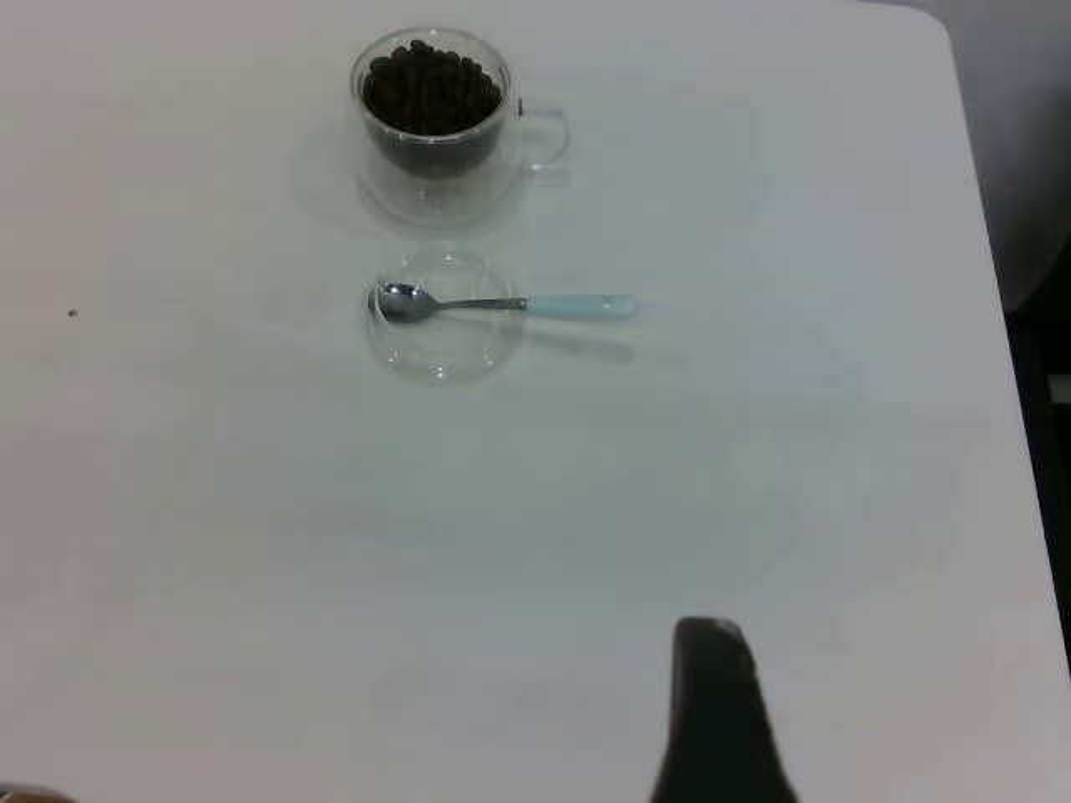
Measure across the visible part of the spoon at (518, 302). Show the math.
Physical size ≈ 14.1 cm
Endpoints: (379, 302), (636, 302)
Size in pixels = 636 − 379 = 257 px
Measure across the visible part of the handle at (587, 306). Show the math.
Physical size ≈ 6.1 cm
Endpoints: (526, 306), (636, 306)
Size in pixels = 636 − 526 = 110 px
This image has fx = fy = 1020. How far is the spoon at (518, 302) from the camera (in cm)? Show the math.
Depth = focal length × physical size / size in pixels = 1020 × 14.1 / 257 = 56.0 cm
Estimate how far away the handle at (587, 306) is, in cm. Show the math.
Depth = focal length × physical size / size in pixels = 1020 × 6.1 / 110 = 56.6 cm
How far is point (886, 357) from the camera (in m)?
0.559
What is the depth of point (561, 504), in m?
0.506
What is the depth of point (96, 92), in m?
0.626
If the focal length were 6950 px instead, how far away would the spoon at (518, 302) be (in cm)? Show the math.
Depth = focal length × physical size / size in pixels = 6950 × 14.1 / 257 = 381.3 cm
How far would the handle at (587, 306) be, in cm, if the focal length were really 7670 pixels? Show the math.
Depth = focal length × physical size / size in pixels = 7670 × 6.1 / 110 = 425.3 cm
